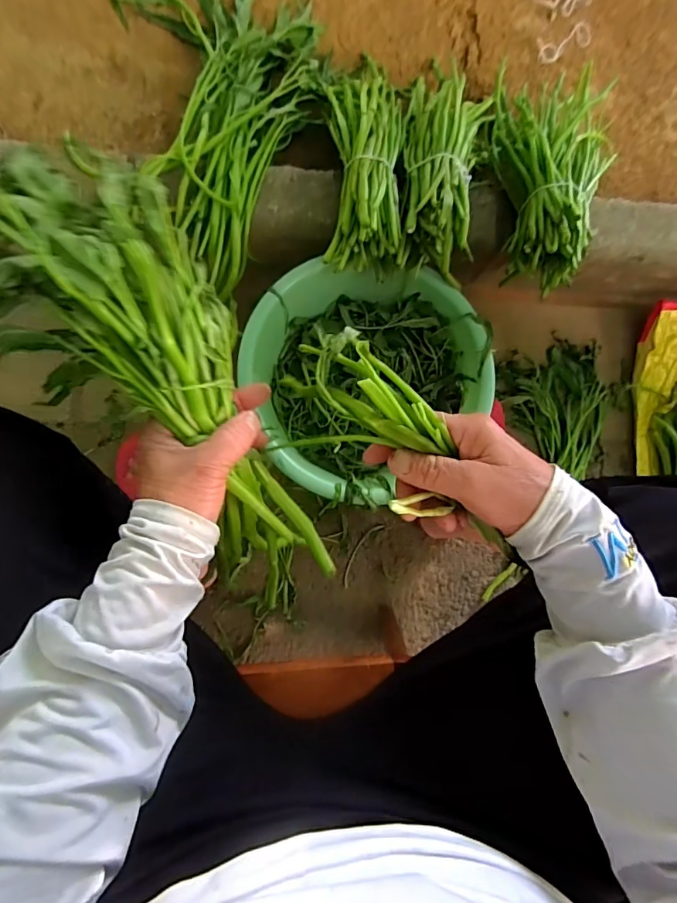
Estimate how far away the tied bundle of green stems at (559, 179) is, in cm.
63.7
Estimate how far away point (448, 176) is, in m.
0.57
